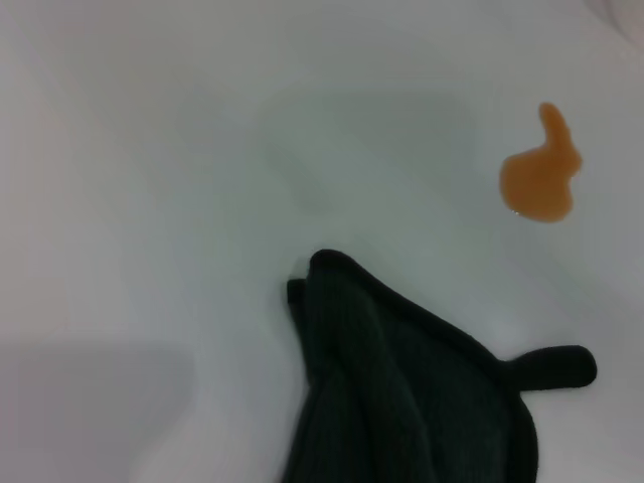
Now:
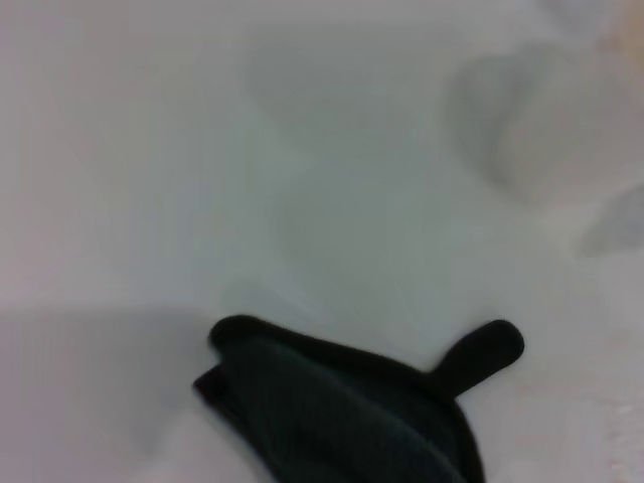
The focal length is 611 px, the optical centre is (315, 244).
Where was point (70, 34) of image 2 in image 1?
out of view
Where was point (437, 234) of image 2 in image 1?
[577, 45]
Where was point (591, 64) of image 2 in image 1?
out of view
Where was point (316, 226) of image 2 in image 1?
[494, 20]
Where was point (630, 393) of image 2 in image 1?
out of view
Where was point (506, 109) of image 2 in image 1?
out of view
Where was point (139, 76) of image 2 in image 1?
out of view
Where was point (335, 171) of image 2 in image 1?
out of view
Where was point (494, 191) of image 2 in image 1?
[617, 30]
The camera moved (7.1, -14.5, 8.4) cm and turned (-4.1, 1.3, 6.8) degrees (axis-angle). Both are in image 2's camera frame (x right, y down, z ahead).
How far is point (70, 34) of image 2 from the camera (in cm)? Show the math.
Same point in image 1: out of view, so can't triangulate
Depth: about 23.7 cm
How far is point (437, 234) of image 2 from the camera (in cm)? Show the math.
Same point in image 1: (577, 45)
Lens distortion: small
Corrected for the turn = (577, 45) rotated by (4.1, -1.3, -6.8) degrees = (539, -32)
Disparity in y = -32 - 234 = -266 px
Pixels from centre = -32 - 244 = -276 px
Depth = (focal length * move down - pixels from centre * move ahead) / disparity = (611 * (-14.5) - (-276) * 8.4) / (-266) = (-8859.5 - (-2318.4)) / (-266) = -6541.1 / (-266) = 24.6 cm
